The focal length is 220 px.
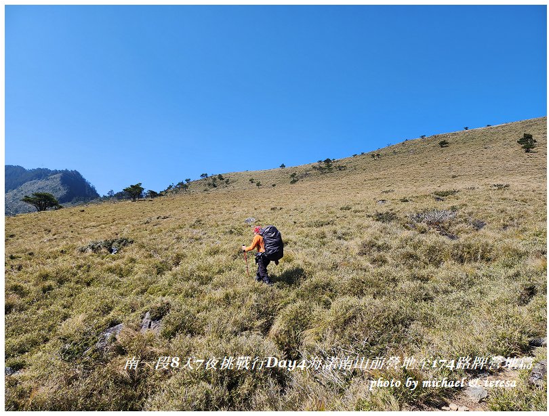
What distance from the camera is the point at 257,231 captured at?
25.7ft

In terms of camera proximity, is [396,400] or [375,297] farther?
[375,297]

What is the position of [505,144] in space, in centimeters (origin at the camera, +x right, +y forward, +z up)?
(5271, 5056, 1446)

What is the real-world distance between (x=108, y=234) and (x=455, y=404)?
1977 cm

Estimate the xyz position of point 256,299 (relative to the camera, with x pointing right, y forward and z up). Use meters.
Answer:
(-0.52, 6.44, -2.65)

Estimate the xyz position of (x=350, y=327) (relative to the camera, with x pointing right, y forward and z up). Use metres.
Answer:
(1.74, 5.08, -2.73)

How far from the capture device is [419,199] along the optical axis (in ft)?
65.1

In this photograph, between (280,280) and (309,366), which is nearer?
(309,366)

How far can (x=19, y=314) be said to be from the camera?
6785 millimetres

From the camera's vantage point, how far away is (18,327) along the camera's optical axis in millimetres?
6167

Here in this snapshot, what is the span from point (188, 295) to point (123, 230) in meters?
14.1

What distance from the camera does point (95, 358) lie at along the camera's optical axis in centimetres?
494

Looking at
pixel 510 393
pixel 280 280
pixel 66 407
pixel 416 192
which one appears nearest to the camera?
pixel 510 393

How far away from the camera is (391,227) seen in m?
12.4

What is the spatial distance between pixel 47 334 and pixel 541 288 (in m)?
12.8

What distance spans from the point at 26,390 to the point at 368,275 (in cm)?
837

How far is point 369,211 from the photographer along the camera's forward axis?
56.6ft

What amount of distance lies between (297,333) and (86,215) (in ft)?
103

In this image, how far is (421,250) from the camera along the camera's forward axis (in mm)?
9101

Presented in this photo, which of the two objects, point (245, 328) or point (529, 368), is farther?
point (245, 328)

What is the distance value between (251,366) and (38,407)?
3762mm

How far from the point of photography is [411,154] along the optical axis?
64492 millimetres

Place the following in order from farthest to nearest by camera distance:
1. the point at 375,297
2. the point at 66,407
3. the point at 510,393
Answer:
the point at 375,297 > the point at 66,407 > the point at 510,393
